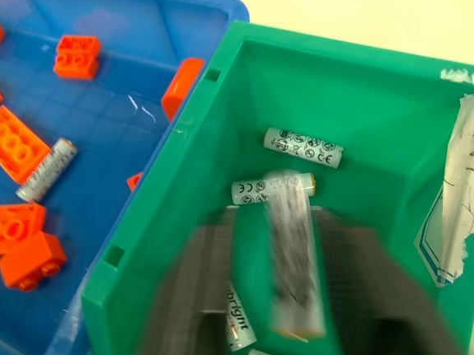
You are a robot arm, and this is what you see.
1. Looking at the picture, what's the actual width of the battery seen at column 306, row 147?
1.4 cm.
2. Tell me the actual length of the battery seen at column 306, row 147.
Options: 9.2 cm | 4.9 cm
4.9 cm
